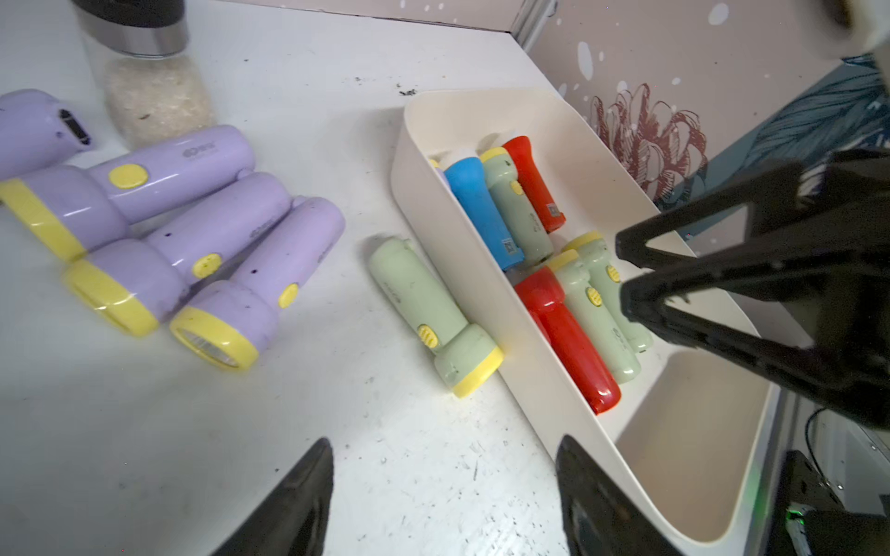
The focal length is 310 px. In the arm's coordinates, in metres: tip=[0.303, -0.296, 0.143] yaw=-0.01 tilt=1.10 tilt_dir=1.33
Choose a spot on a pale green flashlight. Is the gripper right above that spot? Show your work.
Pale green flashlight: at (434, 312)
Spot straight below the gripper: (360, 470)
Offset right in the image ≈ 0.033 m
Offset up in the image ≈ 0.090 m
Image right, in the arm's axes = (cos(yaw), sin(yaw)) = (cos(-0.01), sin(-0.01)) = (1.000, -0.010)
Image up, in the arm's axes = (-sin(yaw), cos(yaw)) = (0.010, 1.000)
Move = offset right * image right + offset up * image up = 0.033 * (1.000, -0.010) + 0.090 * (0.010, 1.000) = (0.034, 0.090) m
Target = tip + move = (0.303, -0.296) + (0.034, 0.090) = (0.337, -0.206) m
Length of the move = sqrt(0.034^2 + 0.090^2) = 0.096 m
Lined up (within 0.02 m)? 0.096 >= 0.02, so no
